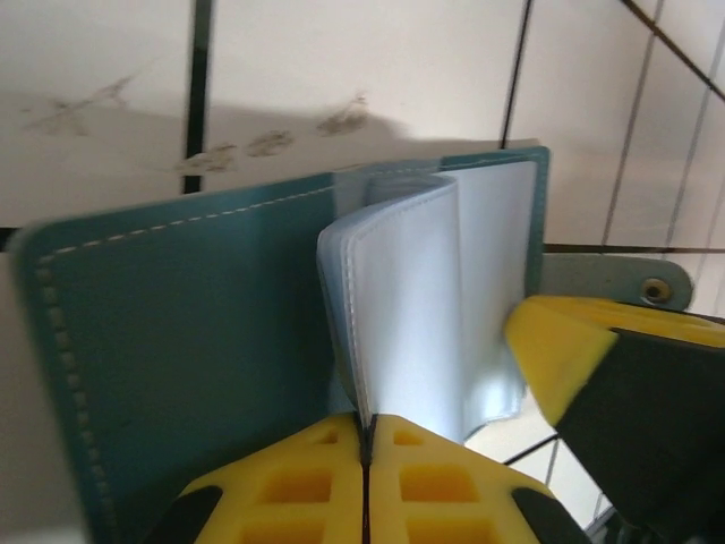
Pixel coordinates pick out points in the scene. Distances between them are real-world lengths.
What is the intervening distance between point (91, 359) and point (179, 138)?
4.1 centimetres

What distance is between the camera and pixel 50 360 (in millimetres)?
70

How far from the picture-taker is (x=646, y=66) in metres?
0.201

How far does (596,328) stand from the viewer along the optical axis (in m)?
0.128

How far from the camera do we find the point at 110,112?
74 millimetres

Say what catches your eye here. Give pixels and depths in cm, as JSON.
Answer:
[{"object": "card holder", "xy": [170, 329], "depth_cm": 7.9}]

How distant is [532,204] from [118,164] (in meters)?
0.126

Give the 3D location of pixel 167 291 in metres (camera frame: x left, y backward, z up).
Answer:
(0.034, -0.078, -0.003)

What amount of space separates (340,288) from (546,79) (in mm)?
118

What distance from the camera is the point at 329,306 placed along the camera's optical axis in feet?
0.291

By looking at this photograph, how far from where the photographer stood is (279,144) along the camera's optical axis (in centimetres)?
9.5

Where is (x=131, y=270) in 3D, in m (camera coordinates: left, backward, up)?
(0.038, -0.074, 0.001)

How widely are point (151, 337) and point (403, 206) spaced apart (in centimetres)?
5.6

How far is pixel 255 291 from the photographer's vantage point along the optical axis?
0.294ft

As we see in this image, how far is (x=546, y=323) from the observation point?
0.473 ft

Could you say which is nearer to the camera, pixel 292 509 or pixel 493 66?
pixel 292 509

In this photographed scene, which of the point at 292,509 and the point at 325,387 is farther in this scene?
the point at 325,387

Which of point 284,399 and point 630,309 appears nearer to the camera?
point 284,399
